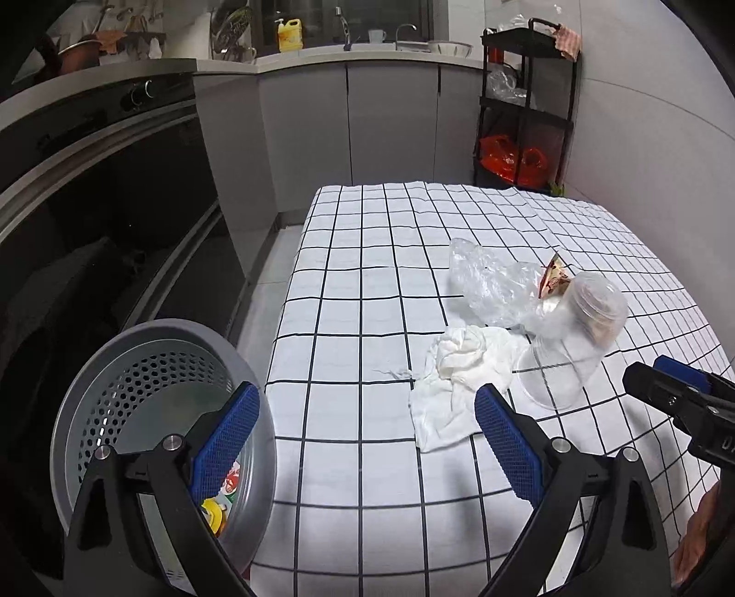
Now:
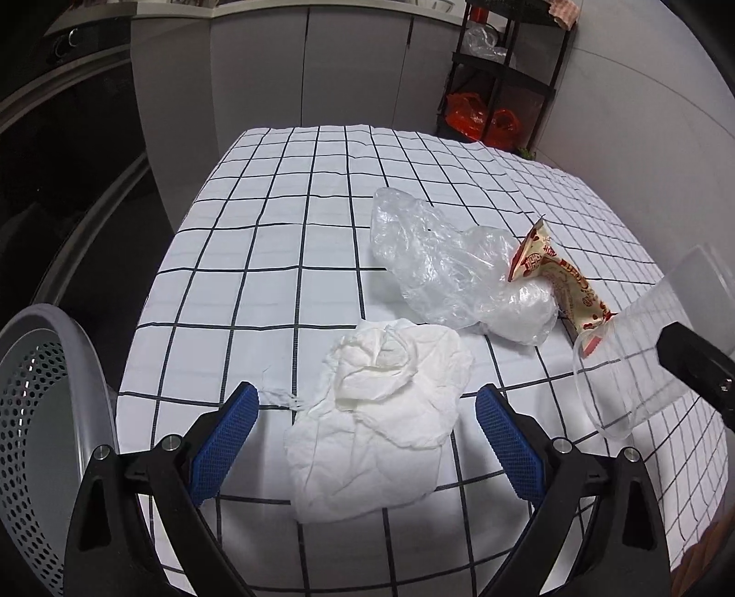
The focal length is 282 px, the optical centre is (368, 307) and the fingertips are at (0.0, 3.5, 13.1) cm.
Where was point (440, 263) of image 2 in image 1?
[492, 286]
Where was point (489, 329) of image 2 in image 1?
[526, 329]
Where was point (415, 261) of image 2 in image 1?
[476, 284]
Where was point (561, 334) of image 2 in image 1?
[580, 332]
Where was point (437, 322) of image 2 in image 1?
[492, 323]
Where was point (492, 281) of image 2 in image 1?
[525, 296]
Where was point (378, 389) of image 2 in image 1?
[465, 361]
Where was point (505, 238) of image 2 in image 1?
[535, 269]
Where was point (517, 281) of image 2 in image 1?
[544, 298]
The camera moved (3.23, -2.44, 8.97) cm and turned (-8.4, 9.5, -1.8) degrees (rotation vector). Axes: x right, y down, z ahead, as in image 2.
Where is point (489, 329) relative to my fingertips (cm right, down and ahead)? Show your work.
In image 1: (526, 329)
Lens distortion: too large to triangulate
Depth by eye: about 16.3 cm
Right of the camera: about 7.5 cm
Down from the camera: about 1.4 cm
Offset = (right, down, depth) - fingertips = (7.5, 1.4, 16.3) - (0.0, 3.5, 13.1) = (7.5, -2.1, 3.2) cm
Is that point where the fingertips would close? no
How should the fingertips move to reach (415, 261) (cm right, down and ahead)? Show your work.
In image 1: (476, 284)
Lens distortion: too large to triangulate
Depth by eye: about 15.8 cm
Right of the camera = (x - centre x) * depth / focal length = (415 - 368) * 15.8 / 282 = 2.6 cm
Down from the camera = (y - centre y) * depth / focal length = (261 - 307) * 15.8 / 282 = -2.6 cm
Offset = (right, down, depth) - fingertips = (2.6, -2.6, 15.8) - (0.0, 3.5, 13.1) = (2.6, -6.1, 2.7) cm
Is that point where the fingertips would close? no
